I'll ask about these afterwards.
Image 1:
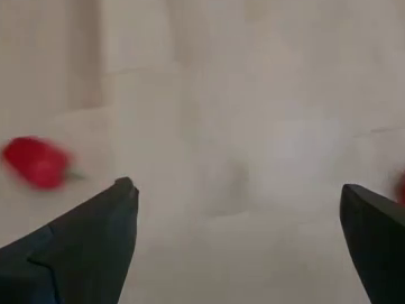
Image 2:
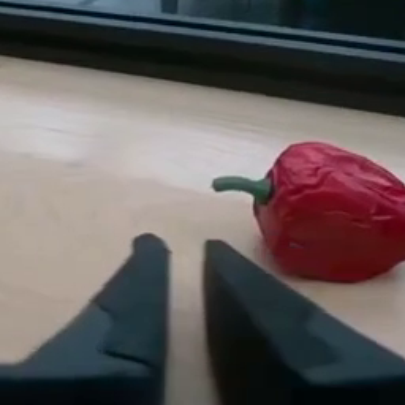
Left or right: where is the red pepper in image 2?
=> right
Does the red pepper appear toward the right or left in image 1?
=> left
